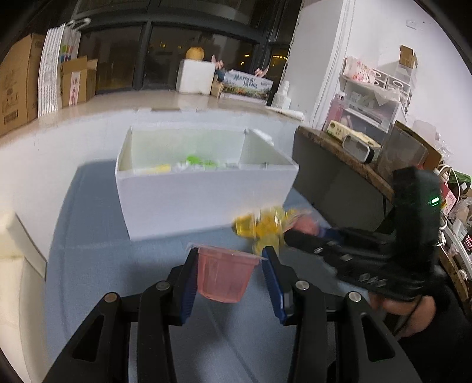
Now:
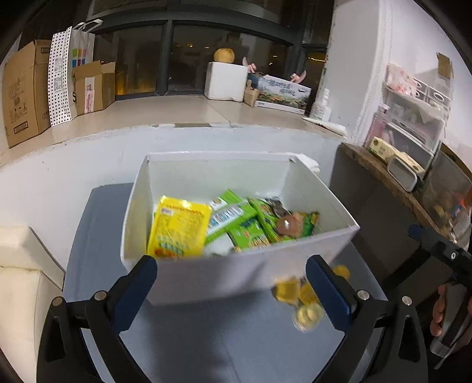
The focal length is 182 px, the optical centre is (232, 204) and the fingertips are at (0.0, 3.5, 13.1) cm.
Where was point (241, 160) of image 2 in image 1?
[204, 131]
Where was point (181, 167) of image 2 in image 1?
[157, 136]
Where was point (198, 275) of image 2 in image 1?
[170, 192]
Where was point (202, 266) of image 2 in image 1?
[173, 180]
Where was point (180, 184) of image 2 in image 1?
[156, 150]
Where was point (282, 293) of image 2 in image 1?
[241, 229]
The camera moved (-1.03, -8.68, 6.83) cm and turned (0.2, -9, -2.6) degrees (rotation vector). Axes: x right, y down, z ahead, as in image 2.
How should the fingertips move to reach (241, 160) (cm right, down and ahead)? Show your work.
Same point in image 1: (204, 131)
Lens distortion: too large to triangulate
Estimated depth ≈ 32.6 cm
Right of the camera ≈ 1.5 cm
Down from the camera ≈ -8.0 cm
From the fingertips = (right, down, depth) − fingertips = (1.5, -8.0, 32.6) − (0.0, 3.5, 13.1) = (1.5, -11.5, 19.5) cm
Would closing now pinch that exact spot? no
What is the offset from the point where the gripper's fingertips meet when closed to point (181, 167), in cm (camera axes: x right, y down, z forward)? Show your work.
Same point in image 1: (157, 136)
Lens distortion: too large to triangulate
Estimated depth ≈ 30.4 cm
Right of the camera ≈ -8.9 cm
Down from the camera ≈ -6.4 cm
From the fingertips = (right, down, depth) − fingertips = (-8.9, -6.4, 30.4) − (0.0, 3.5, 13.1) = (-8.9, -9.9, 17.3) cm
Would closing now pinch that exact spot? no
